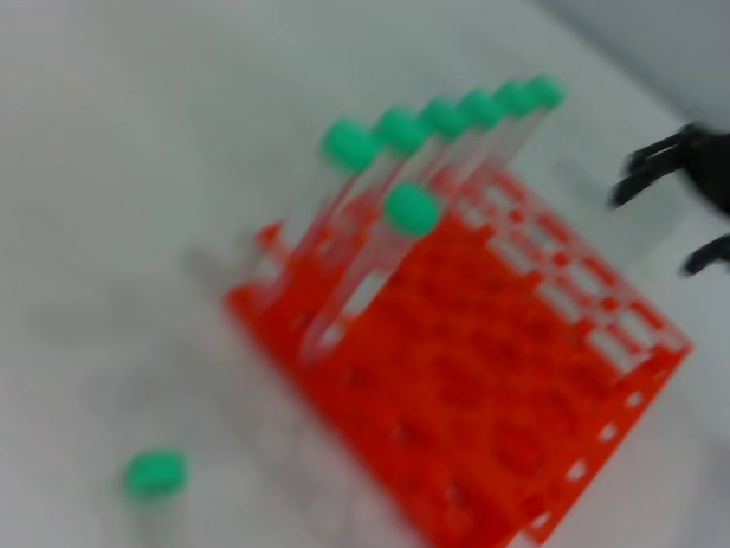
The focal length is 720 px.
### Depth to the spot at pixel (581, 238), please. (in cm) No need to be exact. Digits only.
56

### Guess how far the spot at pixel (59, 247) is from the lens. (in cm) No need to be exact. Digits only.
32

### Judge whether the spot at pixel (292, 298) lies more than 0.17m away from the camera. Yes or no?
Yes.

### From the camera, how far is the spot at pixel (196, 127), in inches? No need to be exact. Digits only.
17

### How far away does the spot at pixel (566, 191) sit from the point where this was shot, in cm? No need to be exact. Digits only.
60

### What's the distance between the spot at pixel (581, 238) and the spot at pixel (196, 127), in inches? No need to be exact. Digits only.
12

